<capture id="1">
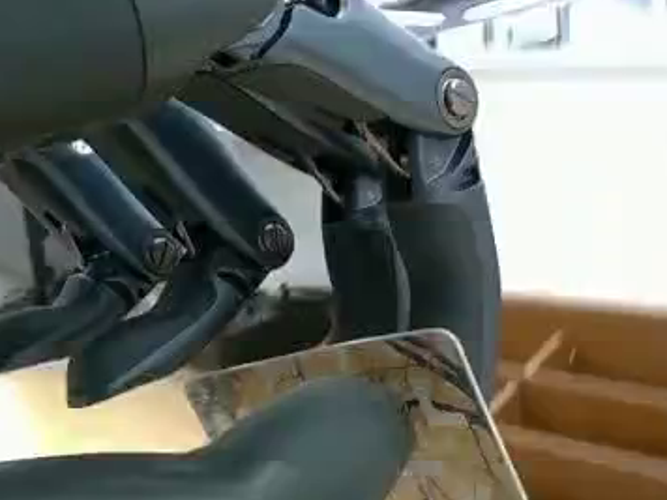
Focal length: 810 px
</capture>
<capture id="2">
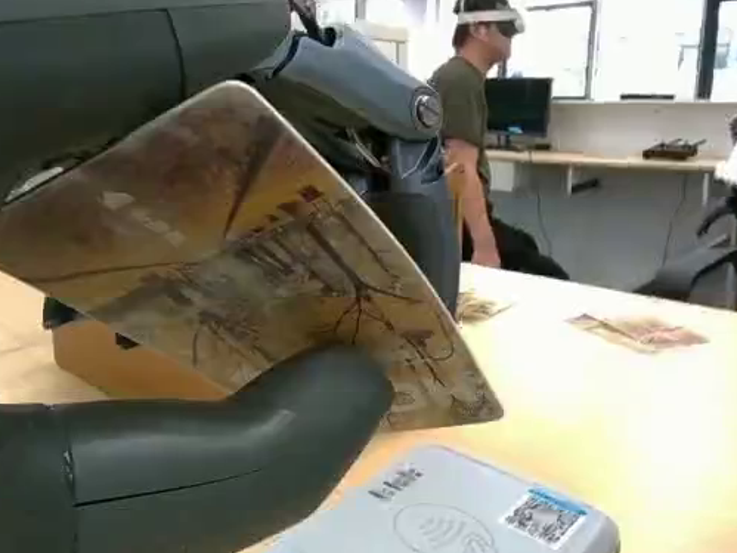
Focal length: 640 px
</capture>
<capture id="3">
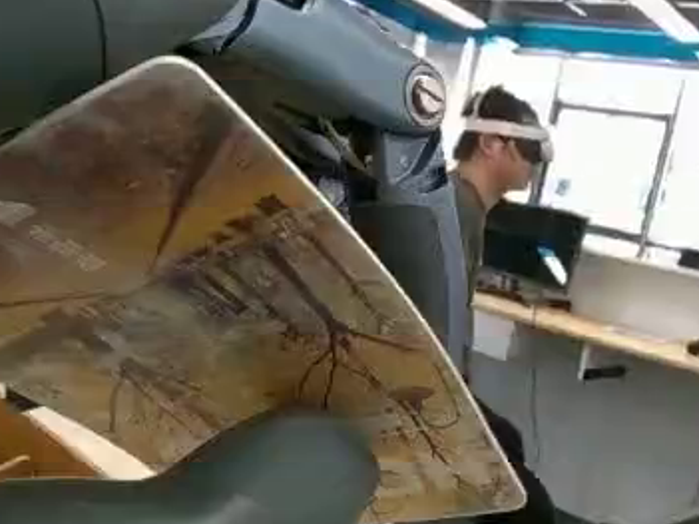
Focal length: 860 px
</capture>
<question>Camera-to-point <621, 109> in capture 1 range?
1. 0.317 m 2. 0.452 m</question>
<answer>2. 0.452 m</answer>
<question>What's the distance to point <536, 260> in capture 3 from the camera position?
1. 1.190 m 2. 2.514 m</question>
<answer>2. 2.514 m</answer>
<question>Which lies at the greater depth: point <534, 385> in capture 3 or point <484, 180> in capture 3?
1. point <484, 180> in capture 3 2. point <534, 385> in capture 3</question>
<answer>2. point <534, 385> in capture 3</answer>
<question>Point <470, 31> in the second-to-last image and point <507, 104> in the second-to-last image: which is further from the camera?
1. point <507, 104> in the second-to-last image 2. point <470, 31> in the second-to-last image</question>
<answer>1. point <507, 104> in the second-to-last image</answer>
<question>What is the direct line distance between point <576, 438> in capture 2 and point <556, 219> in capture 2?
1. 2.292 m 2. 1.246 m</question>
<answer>1. 2.292 m</answer>
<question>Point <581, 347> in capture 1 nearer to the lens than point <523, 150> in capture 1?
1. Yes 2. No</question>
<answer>1. Yes</answer>
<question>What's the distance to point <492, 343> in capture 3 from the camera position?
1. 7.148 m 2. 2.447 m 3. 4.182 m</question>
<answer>2. 2.447 m</answer>
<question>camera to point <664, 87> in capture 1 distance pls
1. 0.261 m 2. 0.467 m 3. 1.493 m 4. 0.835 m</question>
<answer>2. 0.467 m</answer>
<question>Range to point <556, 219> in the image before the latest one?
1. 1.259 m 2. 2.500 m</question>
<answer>2. 2.500 m</answer>
